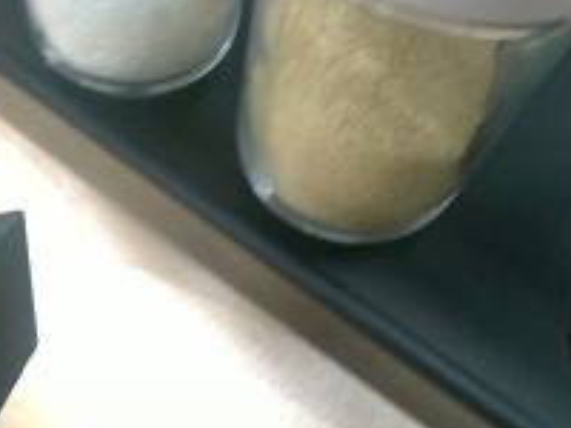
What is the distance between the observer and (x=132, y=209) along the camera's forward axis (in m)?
0.154

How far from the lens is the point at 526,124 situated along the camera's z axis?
0.577 ft

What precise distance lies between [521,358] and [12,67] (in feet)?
0.452

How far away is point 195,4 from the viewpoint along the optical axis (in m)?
0.138

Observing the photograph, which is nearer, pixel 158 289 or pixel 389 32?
pixel 389 32

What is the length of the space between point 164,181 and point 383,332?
5.9cm

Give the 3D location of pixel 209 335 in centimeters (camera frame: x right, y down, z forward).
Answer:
(-1.8, 2.8, 14.3)

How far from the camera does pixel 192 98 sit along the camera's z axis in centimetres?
15.6

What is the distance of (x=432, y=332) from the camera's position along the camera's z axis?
14.0 centimetres

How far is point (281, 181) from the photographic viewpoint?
0.138 m

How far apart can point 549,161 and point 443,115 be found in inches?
2.84

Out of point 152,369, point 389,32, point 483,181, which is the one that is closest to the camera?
point 389,32

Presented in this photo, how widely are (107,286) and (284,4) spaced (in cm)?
7.7

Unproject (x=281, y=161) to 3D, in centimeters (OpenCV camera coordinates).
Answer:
(-0.1, -1.1, 13.4)

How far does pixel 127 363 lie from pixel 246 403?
2.8 centimetres

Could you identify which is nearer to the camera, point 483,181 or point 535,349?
point 535,349

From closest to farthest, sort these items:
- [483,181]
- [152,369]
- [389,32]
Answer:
[389,32]
[152,369]
[483,181]

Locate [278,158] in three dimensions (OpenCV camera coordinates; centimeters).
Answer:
(-0.2, -1.2, 13.4)

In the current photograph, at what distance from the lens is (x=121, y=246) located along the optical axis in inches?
5.88

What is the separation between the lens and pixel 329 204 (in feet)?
0.448

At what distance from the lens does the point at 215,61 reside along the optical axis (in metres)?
0.161
